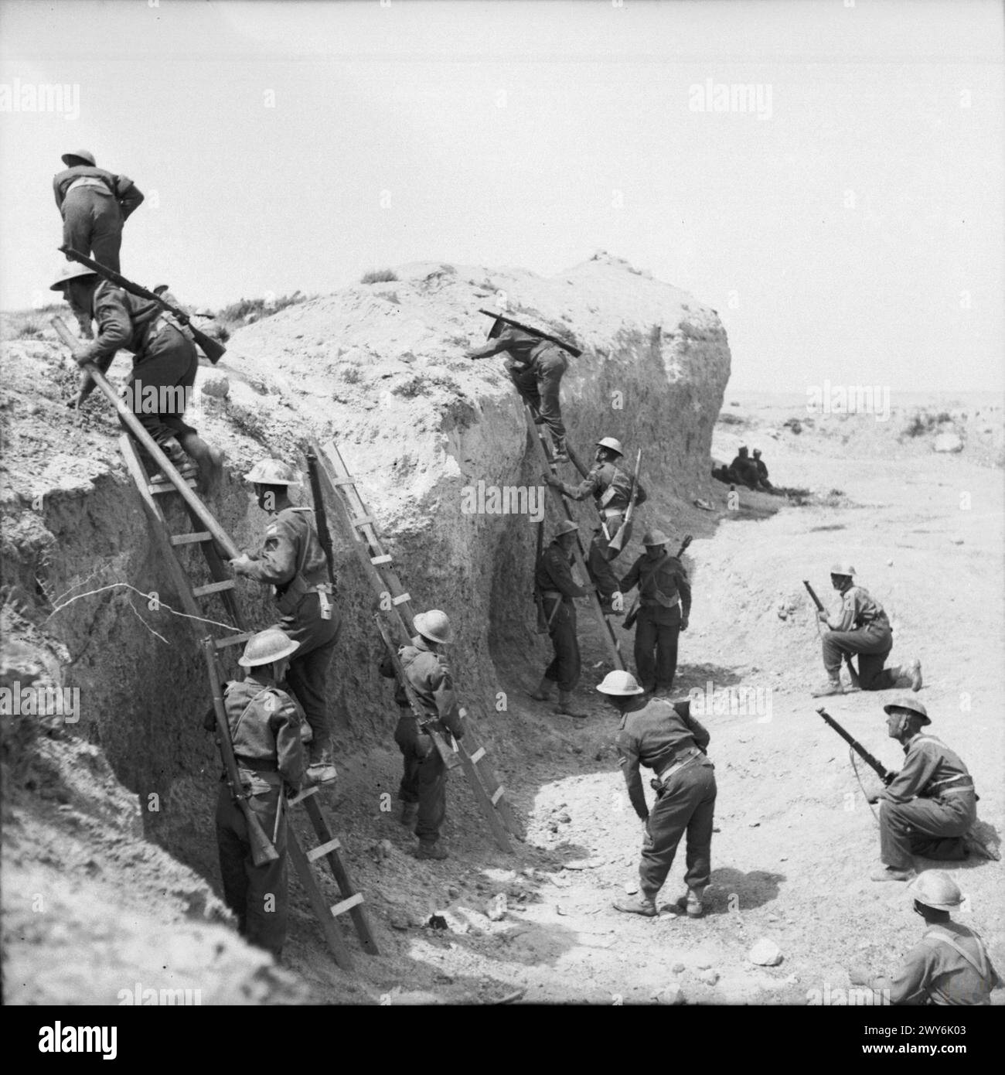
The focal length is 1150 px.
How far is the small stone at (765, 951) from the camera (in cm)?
893.8
